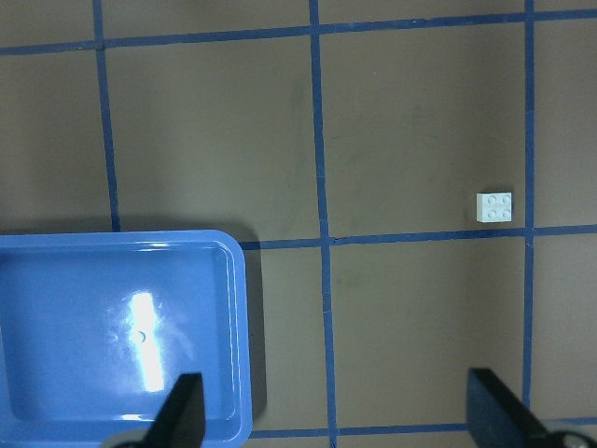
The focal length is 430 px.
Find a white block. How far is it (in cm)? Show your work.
Pixel: (494, 205)
Opposite edges: (477, 207), (511, 207)
Apparent size = 511 - 477 = 34 px
True size ≈ 3.7 cm
Distance = focal length · true size / apparent size = 430 · 3.7 / 34 = 46.8 cm
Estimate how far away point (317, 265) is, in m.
0.513
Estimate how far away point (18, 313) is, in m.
0.527
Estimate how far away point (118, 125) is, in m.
0.499
